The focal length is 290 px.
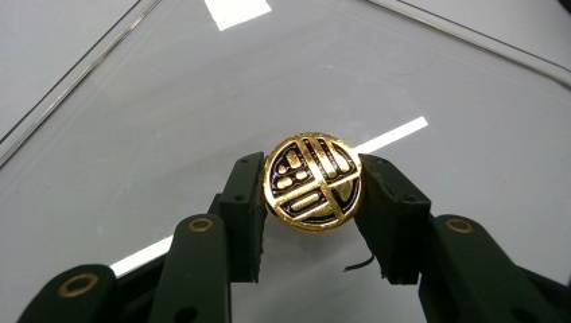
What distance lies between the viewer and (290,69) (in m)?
0.152

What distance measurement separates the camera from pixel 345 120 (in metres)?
0.142

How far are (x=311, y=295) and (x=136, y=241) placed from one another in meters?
0.074

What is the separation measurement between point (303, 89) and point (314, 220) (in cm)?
8.2

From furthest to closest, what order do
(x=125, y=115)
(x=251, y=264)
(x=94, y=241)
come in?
(x=125, y=115) > (x=94, y=241) > (x=251, y=264)

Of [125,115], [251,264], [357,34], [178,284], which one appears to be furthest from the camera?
[357,34]

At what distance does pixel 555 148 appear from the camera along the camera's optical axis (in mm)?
140

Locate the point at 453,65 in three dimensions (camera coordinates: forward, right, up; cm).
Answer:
(15.6, 9.1, 5.2)

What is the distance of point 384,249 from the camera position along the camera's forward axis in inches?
3.09

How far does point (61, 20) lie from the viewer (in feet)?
0.518

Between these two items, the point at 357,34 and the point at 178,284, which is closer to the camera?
the point at 178,284

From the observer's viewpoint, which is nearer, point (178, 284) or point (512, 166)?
point (178, 284)

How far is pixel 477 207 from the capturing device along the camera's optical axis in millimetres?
128

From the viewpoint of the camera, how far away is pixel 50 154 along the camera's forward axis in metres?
0.130

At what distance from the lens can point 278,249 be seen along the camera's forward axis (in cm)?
12.0

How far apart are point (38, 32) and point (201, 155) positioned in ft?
0.382

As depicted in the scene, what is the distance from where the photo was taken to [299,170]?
0.296 feet

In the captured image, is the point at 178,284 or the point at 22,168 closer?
the point at 178,284

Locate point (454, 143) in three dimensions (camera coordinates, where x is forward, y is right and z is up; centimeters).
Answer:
(13.9, 8.2, 0.8)

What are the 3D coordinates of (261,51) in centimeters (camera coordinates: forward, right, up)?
(15.5, -1.2, 5.8)

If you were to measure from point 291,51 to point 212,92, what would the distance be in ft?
0.157

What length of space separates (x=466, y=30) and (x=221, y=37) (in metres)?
0.139

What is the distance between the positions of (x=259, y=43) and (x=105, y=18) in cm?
8.7
